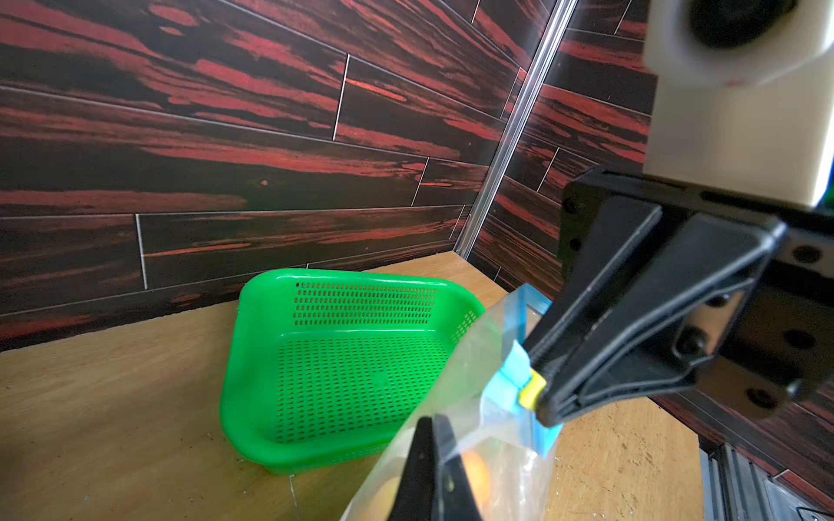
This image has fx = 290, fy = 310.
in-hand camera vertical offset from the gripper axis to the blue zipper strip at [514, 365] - up by 0.02 m
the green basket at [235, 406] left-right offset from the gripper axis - left by 0.17 m
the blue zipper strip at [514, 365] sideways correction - right by 0.03 m
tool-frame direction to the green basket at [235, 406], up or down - down
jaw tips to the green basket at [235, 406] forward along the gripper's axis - 0.11 m
